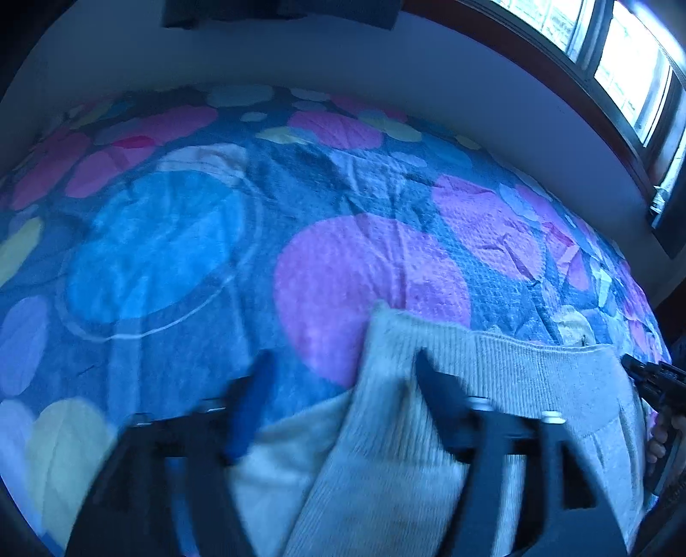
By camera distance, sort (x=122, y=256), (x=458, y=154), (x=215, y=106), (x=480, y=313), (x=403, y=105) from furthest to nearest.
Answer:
(x=403, y=105), (x=458, y=154), (x=215, y=106), (x=480, y=313), (x=122, y=256)

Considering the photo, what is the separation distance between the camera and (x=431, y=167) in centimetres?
28.3

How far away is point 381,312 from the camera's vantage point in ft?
0.493

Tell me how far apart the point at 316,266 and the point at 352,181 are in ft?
0.343

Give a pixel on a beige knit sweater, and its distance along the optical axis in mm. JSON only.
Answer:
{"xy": [515, 386], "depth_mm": 137}

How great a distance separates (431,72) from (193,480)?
0.559 m

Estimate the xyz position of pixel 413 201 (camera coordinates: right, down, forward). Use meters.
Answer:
(0.064, -0.078, 0.227)

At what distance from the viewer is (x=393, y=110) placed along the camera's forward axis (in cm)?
38.9

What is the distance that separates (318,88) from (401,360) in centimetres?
47.1

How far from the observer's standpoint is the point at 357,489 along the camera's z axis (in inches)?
3.47

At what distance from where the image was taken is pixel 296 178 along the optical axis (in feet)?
0.684

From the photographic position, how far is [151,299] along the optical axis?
0.119m

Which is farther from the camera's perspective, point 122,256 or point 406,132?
point 406,132

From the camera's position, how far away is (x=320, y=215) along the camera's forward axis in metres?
0.189

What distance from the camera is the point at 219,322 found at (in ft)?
0.406

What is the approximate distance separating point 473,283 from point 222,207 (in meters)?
0.195

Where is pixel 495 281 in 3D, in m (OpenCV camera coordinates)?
(0.126, -0.004, 0.194)

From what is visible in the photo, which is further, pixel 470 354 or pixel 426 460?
pixel 470 354
